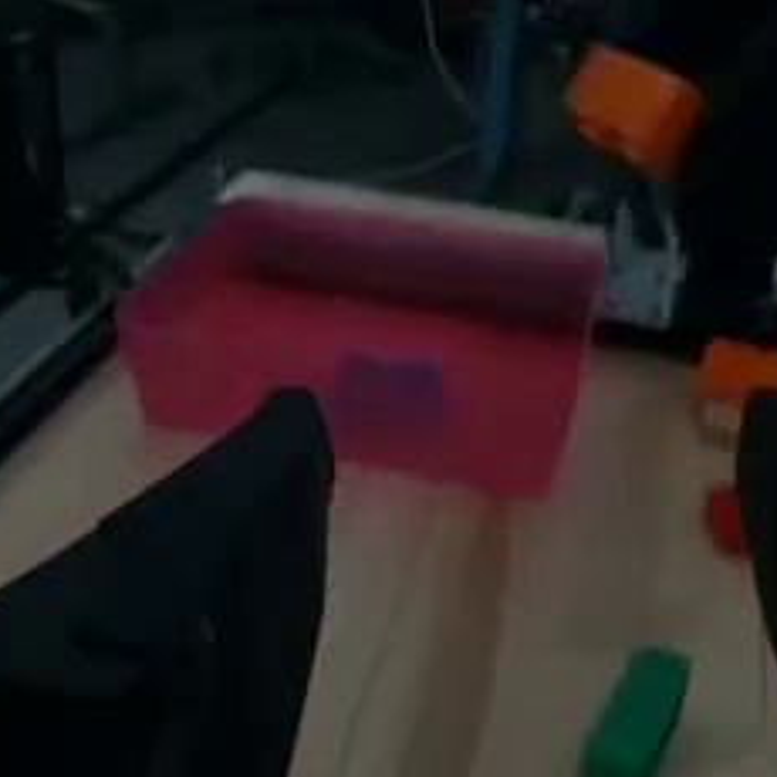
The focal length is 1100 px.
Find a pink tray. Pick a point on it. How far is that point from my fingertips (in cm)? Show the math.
Where the fingertips would meet: at (551, 451), depth ≈ 11.0 cm
Pink tray: at (400, 315), depth ≈ 72.9 cm
Forward = object depth - fingertip depth = 72.9 - 11.0 = 61.9 cm
Right of the fingertips ≈ -4.3 cm
Down from the fingertips ≈ 1.8 cm
Total distance = sqrt(forward^2 + right^2 + down^2) = sqrt(61.9^2 + (-4.3)^2 + 1.8^2) = 62.1 cm
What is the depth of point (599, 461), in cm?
60.8
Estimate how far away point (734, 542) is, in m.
0.54
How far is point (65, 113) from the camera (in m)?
3.37
